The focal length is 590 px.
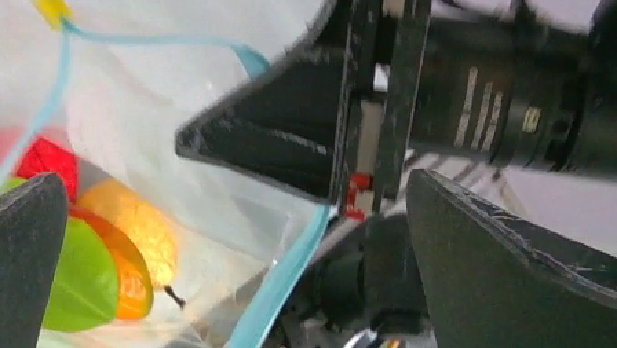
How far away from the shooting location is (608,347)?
75 millimetres

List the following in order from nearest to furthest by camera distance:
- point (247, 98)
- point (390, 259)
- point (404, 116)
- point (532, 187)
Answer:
1. point (404, 116)
2. point (247, 98)
3. point (390, 259)
4. point (532, 187)

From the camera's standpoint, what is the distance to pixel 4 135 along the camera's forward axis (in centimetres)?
41.5

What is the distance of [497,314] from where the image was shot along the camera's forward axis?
105 mm

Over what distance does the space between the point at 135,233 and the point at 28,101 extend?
0.150 meters

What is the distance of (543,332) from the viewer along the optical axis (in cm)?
9.1

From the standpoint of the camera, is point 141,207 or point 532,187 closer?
point 141,207

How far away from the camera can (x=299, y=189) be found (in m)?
0.257

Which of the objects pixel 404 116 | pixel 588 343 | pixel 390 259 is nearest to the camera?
pixel 588 343

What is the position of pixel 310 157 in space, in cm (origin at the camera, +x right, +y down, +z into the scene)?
(0.0, -0.7, 25.0)

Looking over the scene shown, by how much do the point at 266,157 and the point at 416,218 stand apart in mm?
119

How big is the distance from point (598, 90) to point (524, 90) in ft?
0.078

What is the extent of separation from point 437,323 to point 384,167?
9.3cm

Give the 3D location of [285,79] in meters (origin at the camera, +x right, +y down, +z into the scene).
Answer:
(-0.010, -0.039, 0.238)

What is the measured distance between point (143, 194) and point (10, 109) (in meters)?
0.123

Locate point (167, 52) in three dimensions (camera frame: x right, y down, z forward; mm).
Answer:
(-130, -111, 526)

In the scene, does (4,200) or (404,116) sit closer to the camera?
(4,200)

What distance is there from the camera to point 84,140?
45.6cm

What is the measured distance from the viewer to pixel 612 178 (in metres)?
0.228

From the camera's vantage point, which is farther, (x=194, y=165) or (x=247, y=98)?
(x=194, y=165)

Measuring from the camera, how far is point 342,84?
8.96 inches

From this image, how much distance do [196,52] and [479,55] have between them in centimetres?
37.6

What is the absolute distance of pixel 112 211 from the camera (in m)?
0.385
